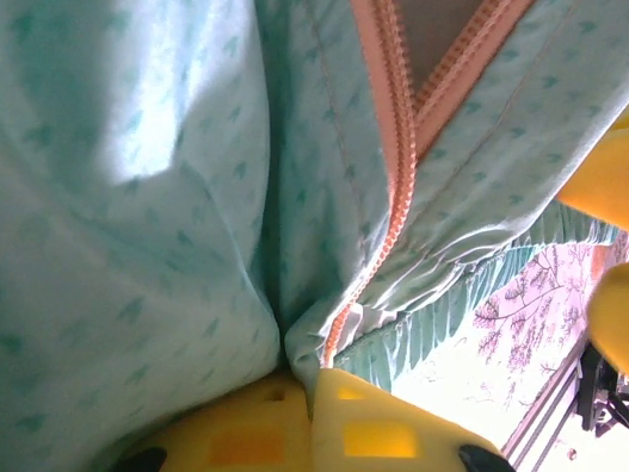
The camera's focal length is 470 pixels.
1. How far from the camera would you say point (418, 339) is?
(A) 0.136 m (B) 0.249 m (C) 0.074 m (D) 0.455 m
A
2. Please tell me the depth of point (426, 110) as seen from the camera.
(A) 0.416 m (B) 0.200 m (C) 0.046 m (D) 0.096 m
D
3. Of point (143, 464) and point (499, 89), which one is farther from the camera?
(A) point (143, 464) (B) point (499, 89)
B
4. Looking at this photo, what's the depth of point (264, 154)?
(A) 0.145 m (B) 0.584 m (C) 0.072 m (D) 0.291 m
C
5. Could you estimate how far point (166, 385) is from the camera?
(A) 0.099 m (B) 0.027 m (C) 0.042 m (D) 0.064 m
D
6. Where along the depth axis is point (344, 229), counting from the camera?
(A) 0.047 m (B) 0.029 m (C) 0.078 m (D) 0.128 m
C
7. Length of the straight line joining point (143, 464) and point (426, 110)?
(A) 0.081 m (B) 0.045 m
A
